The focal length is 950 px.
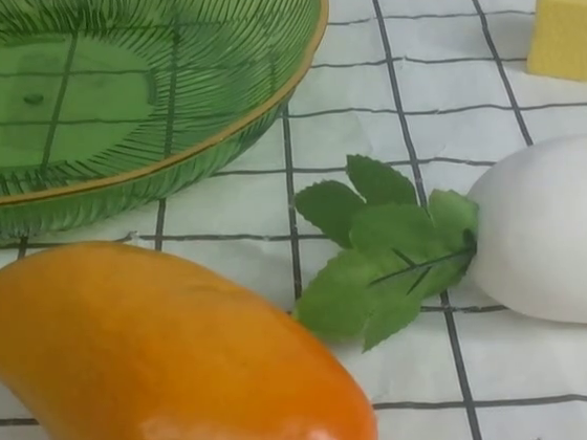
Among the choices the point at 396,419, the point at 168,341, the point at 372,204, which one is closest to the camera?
the point at 168,341

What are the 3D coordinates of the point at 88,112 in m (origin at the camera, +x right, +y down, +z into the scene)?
(-0.088, -0.046, 0.409)

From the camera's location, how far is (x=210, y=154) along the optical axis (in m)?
0.33

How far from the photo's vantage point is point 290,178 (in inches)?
14.53

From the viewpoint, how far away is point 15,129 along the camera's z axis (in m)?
0.40

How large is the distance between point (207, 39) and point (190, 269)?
0.719 ft

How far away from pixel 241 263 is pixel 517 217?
9.7cm

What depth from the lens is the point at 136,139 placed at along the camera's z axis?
0.39 meters

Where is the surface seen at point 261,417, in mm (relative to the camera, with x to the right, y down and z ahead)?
(-7, 45, 211)

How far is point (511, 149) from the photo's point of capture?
38.3 cm

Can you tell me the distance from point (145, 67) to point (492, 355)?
0.22 metres

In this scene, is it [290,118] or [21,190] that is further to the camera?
[290,118]

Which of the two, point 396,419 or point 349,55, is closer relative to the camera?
point 396,419

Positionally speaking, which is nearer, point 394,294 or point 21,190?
point 394,294

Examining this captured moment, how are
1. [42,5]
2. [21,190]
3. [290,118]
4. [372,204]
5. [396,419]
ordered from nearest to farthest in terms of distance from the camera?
[396,419], [372,204], [21,190], [290,118], [42,5]

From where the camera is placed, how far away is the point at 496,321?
1.006 ft

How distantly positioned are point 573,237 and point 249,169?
0.14 metres

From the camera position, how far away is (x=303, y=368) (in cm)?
22.4

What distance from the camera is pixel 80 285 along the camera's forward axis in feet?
0.80

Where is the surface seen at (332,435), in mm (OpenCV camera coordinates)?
(9, 49, 213)

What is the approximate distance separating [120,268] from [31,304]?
24mm

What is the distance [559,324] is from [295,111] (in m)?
0.15

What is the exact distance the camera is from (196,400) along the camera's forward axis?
0.21 m
